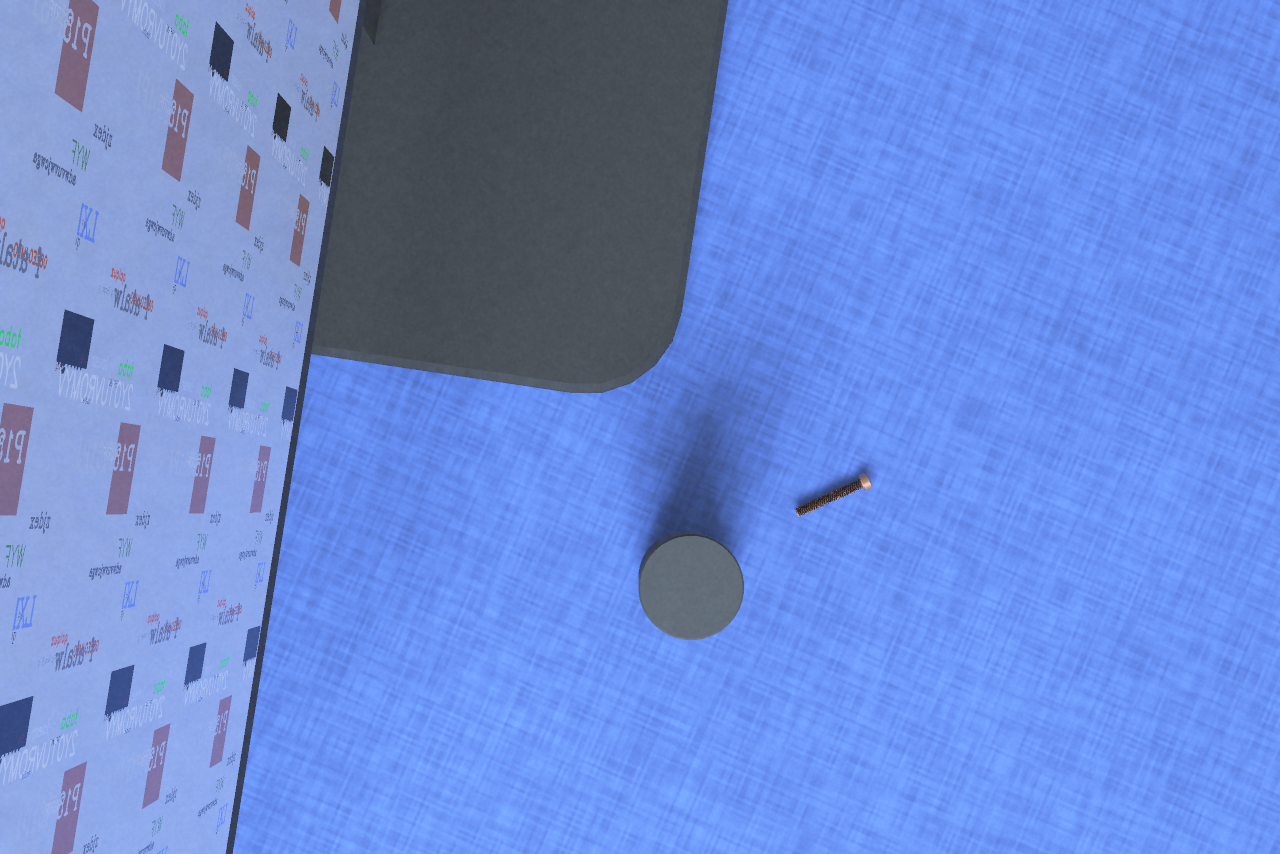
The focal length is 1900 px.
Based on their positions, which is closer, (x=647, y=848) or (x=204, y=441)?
(x=204, y=441)

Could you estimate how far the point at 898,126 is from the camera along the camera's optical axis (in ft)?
1.677

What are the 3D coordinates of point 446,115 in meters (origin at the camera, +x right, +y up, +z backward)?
(-0.051, 0.082, -0.501)

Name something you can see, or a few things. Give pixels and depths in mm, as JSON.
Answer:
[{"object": "cylinder", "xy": [690, 585], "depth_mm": 444}]

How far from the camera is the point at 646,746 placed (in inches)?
19.85

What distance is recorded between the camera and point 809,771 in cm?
50.4

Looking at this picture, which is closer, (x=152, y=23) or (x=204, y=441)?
(x=152, y=23)

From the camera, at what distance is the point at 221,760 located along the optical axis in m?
0.390

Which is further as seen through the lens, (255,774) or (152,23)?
(255,774)

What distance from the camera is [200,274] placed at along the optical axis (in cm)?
31.3

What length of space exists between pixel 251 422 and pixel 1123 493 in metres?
0.247

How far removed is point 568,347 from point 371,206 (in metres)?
0.064

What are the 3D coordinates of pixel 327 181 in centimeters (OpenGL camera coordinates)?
(-6.7, 5.3, -41.1)

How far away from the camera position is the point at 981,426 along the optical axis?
0.508m

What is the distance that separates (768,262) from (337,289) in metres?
0.114

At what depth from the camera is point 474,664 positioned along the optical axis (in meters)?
0.505

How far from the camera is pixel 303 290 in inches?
15.85

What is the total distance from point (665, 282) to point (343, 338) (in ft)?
0.281
